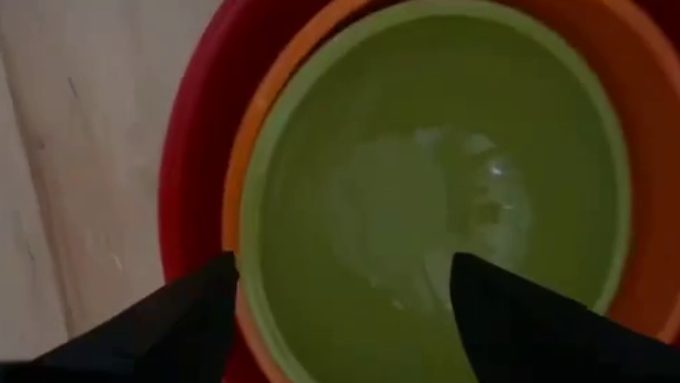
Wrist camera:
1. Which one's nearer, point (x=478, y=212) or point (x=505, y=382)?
point (x=505, y=382)
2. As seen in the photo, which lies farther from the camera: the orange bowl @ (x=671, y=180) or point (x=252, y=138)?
the orange bowl @ (x=671, y=180)
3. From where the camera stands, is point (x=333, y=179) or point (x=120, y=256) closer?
point (x=333, y=179)
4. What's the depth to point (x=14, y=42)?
~0.227 m
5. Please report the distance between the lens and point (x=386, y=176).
~0.227 m
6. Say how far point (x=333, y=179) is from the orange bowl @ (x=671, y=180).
~0.157 m
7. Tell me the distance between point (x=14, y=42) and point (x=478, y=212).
~0.261 m
